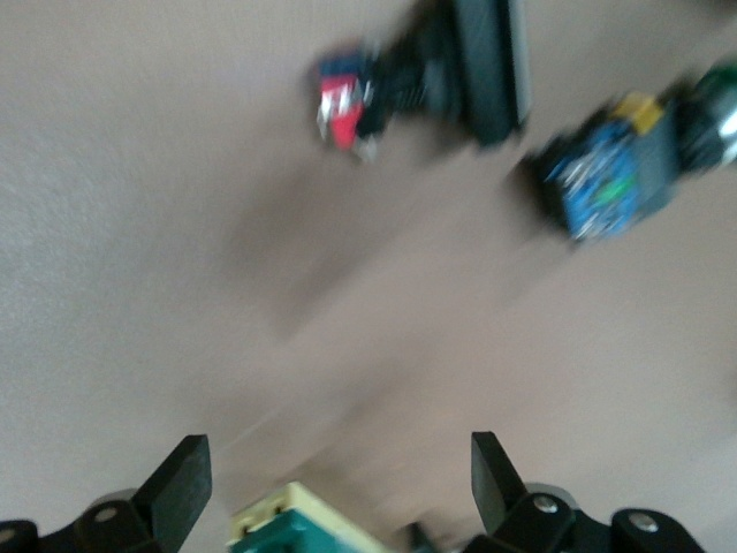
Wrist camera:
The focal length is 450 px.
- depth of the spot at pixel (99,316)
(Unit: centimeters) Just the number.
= 17.5
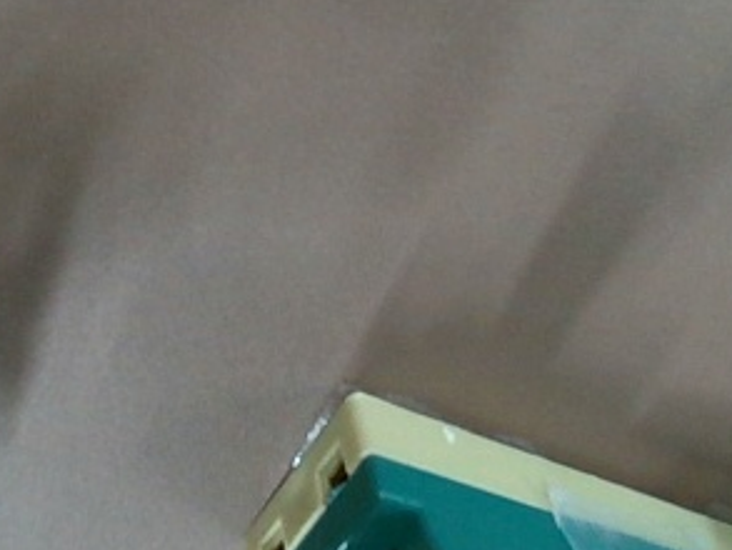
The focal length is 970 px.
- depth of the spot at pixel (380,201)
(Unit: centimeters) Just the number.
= 15.8
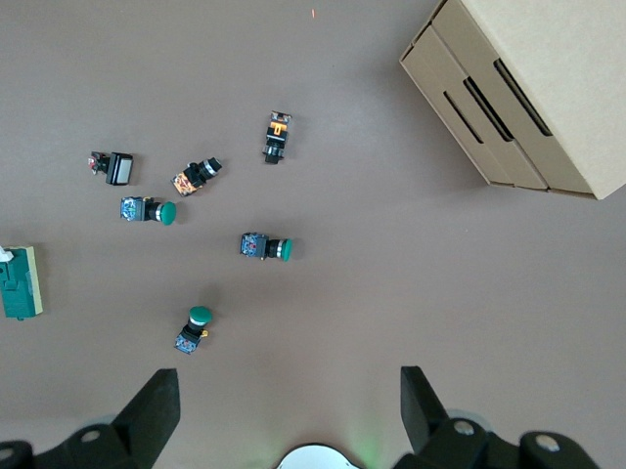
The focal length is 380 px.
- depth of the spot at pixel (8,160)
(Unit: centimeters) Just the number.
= 61.7
